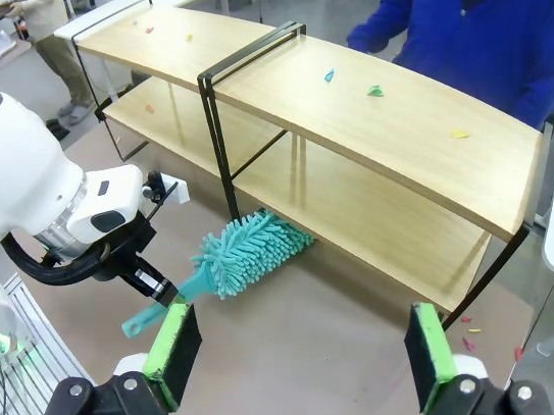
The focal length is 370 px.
| point 345,0 range from camera | 3308 millimetres |
| distance between point 345,0 and point 52,272 | 3800 millimetres |
| depth to point 52,272 | 341 millimetres |
| distance from camera to point 241,187 | 593 millimetres |
